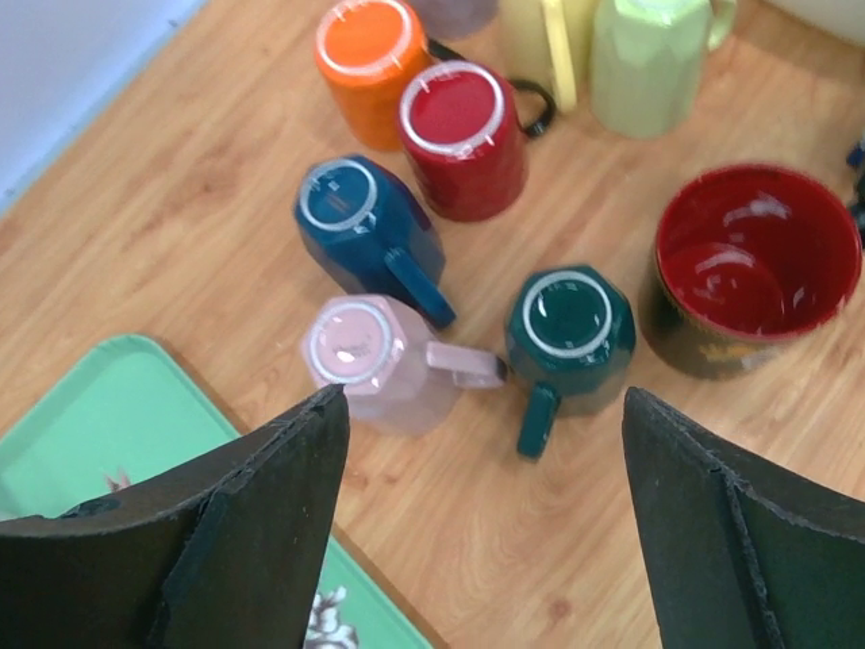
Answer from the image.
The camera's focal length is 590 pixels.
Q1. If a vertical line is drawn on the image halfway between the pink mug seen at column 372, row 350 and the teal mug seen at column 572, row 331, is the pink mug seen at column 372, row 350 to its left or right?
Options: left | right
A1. left

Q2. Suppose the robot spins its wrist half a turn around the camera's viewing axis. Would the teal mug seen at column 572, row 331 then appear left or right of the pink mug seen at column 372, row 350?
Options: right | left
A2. left

